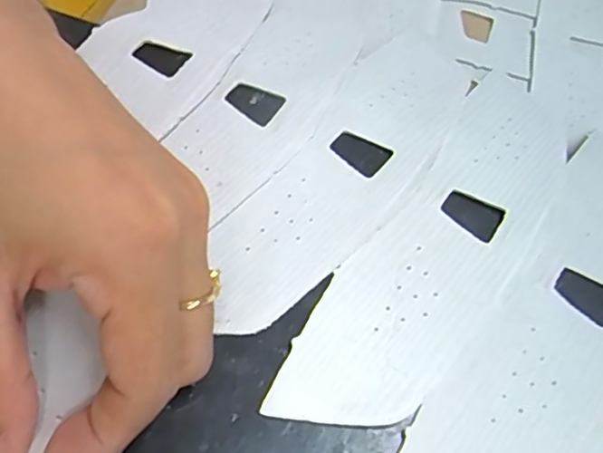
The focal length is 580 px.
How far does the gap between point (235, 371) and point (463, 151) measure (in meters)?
0.127

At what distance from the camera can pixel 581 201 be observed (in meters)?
0.231

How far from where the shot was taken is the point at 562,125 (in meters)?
0.268

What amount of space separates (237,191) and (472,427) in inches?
4.44

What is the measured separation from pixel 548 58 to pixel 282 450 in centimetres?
24.4

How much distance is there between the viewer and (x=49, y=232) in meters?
0.123

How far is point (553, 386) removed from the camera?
19.0 cm

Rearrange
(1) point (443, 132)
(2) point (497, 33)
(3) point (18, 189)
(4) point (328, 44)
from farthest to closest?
(2) point (497, 33)
(4) point (328, 44)
(1) point (443, 132)
(3) point (18, 189)

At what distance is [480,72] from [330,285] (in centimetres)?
15.2

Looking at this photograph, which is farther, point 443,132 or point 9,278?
point 443,132

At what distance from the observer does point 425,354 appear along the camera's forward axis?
0.624ft

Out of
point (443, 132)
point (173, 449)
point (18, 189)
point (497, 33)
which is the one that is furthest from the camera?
point (497, 33)

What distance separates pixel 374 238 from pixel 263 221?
0.041 m

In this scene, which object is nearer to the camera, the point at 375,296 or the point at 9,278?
the point at 9,278

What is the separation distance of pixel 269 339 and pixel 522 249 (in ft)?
0.329

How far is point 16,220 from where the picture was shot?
0.408 feet

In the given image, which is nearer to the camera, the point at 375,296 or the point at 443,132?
the point at 375,296

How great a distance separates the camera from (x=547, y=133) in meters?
0.258

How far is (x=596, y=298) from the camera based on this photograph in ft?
0.686

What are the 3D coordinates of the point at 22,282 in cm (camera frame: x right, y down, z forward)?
(-6.6, 1.3, 13.6)

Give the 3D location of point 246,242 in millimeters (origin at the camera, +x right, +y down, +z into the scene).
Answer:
(-19, 6, 204)

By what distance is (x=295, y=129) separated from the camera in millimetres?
230

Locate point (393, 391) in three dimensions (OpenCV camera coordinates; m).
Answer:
(0.029, 0.052, 0.183)
